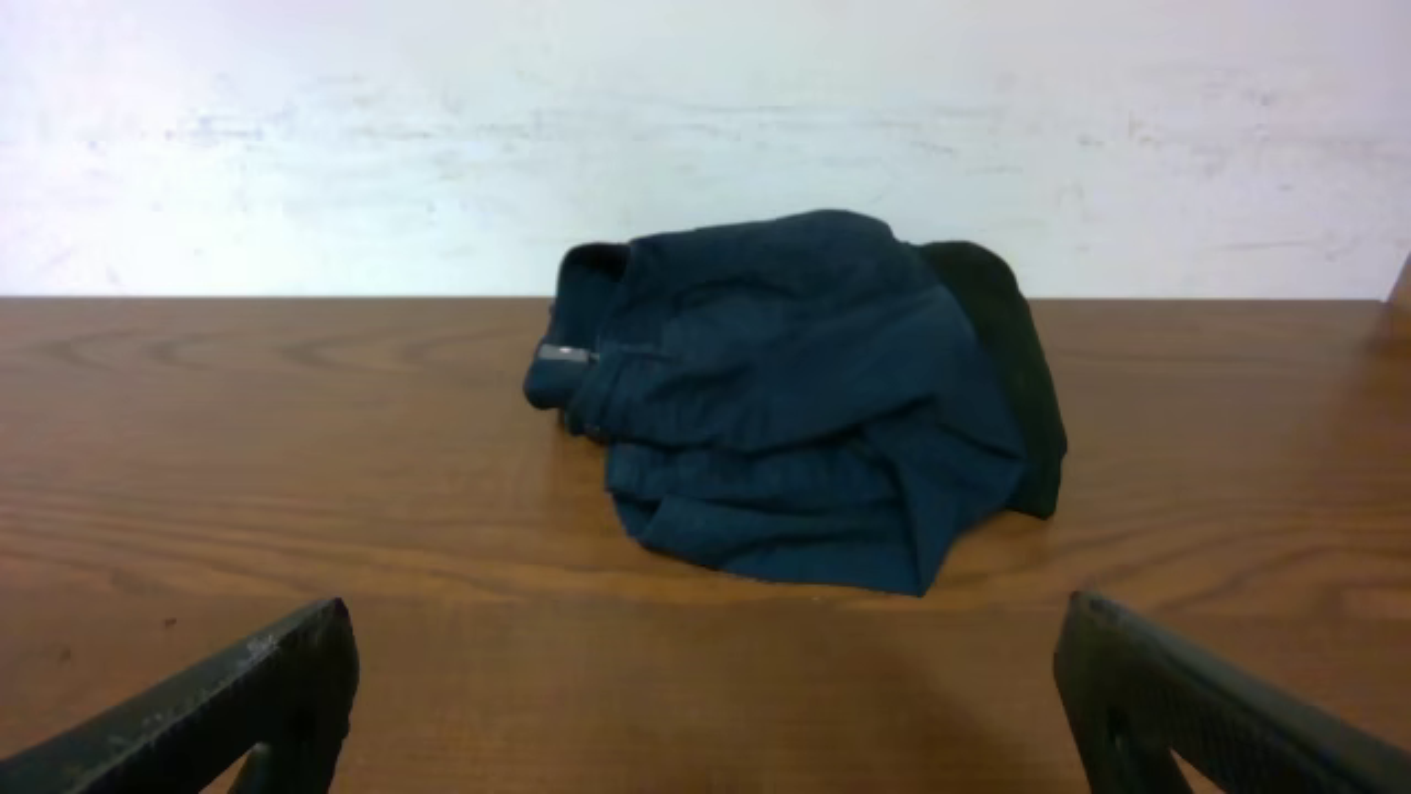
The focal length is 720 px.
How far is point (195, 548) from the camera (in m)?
0.365
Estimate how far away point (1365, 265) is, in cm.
59.0
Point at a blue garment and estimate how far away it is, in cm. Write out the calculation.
Pixel: (761, 353)
Edge pixels: (529, 368), (1012, 416)
Apparent span = sqrt((1012 - 529)^2 + (416 - 368)^2) = 485 px
Physical span ≈ 25.8 cm
Depth = focal length * physical span / apparent span = 720 * 25.8 / 485 = 38.3 cm
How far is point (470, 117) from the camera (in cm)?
56.2
